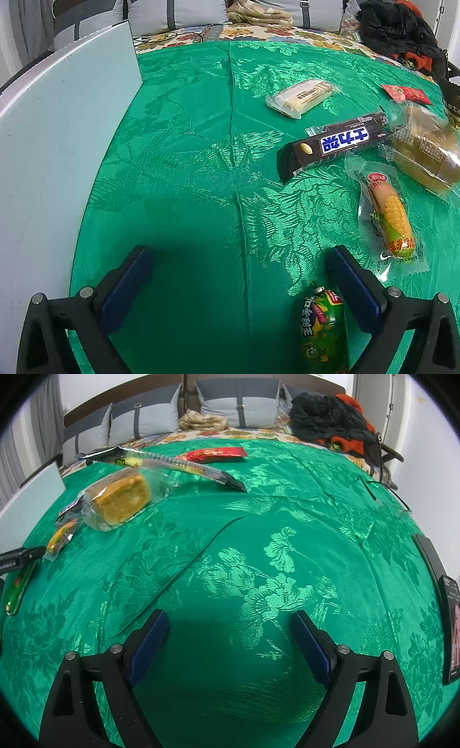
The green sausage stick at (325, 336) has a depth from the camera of 6.8 cm.
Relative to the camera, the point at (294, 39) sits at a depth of 63.3 cm.
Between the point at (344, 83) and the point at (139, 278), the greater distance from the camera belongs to the point at (344, 83).
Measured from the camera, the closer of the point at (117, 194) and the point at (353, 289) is the point at (353, 289).
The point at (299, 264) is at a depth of 10.9 cm.
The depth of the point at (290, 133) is 17.5 cm.
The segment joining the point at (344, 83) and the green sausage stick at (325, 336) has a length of 31.3 cm.
